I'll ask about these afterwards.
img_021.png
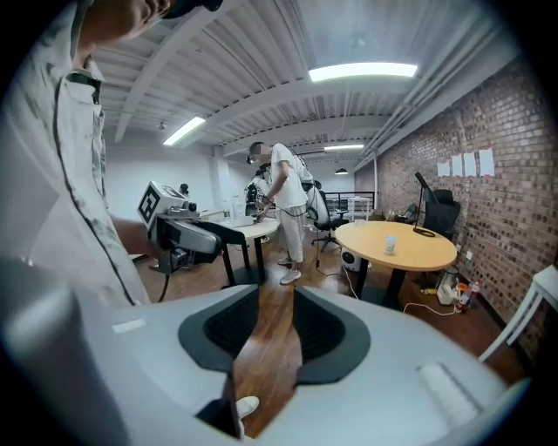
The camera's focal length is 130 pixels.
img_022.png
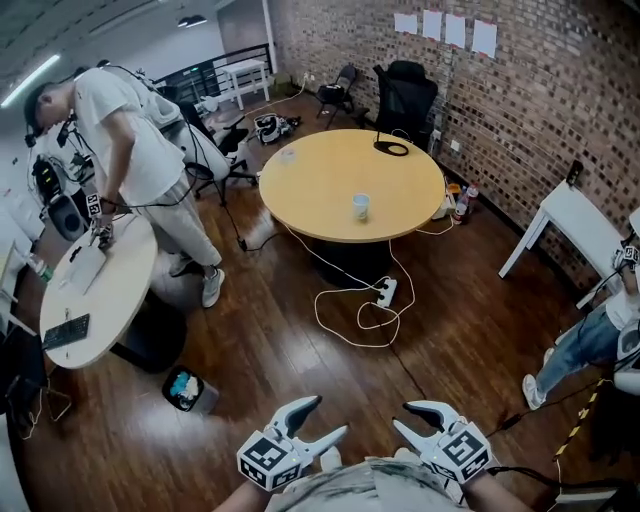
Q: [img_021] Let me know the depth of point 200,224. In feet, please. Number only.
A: 0.8
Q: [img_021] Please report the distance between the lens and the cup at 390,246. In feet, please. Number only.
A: 2.0
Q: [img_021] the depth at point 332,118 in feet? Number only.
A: 8.4
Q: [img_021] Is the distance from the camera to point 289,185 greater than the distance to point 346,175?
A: No
